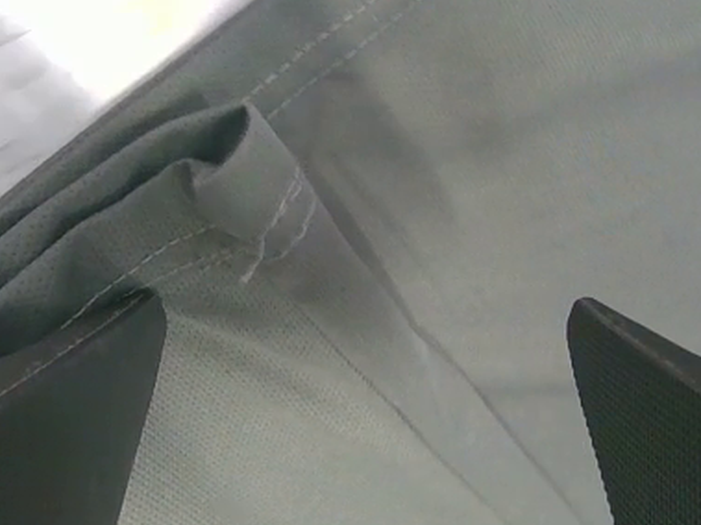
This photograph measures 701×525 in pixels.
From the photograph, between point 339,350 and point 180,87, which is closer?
point 180,87

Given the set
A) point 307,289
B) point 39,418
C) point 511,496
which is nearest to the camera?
point 39,418

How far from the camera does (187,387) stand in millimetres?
159

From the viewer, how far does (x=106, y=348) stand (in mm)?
123

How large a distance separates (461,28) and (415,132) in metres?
0.024

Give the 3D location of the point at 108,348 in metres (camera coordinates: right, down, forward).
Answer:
(-0.041, 0.014, 0.124)

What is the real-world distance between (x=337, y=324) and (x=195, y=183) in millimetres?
50

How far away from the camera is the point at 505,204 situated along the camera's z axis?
18.0cm

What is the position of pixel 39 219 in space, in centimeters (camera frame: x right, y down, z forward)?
(-5.5, -0.8, 13.0)

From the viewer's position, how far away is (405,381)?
7.24 inches

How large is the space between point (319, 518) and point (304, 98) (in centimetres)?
11.0

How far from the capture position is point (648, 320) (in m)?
0.224

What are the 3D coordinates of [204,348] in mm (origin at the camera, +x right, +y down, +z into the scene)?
(-31, 18, 157)

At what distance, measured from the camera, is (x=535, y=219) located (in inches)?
7.33

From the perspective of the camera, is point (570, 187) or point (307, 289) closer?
point (307, 289)

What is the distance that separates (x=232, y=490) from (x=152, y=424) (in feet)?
0.099

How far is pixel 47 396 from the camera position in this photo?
101 mm

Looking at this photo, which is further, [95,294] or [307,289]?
[307,289]

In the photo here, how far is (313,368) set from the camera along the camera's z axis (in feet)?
0.556

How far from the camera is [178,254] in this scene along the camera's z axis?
14.3cm

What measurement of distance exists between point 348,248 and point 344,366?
0.098 ft

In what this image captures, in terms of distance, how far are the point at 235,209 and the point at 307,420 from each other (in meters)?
0.061

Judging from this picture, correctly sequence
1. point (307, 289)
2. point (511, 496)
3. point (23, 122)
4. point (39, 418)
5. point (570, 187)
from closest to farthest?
point (39, 418) < point (23, 122) < point (307, 289) < point (570, 187) < point (511, 496)
